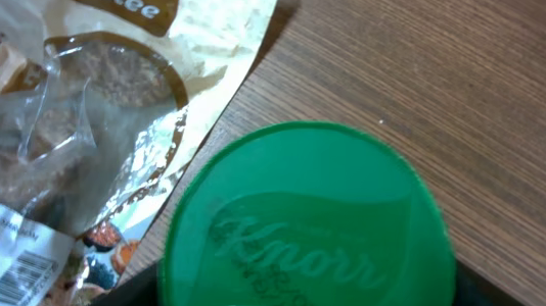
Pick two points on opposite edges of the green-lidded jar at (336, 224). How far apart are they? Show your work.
Actual size ~ 6.1 cm
Endpoints: (171, 224), (443, 224)
Apparent size = 443 - 171 = 272 px
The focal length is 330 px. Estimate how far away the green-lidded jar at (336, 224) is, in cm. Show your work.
Distance = focal length * actual size / apparent size = 330 * 6.1 / 272 = 7.4 cm
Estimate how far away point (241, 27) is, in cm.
17.1
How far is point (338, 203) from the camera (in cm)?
7.5
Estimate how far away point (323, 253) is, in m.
0.072
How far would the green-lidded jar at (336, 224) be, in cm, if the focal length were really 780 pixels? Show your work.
Distance = focal length * actual size / apparent size = 780 * 6.1 / 272 = 17.5 cm
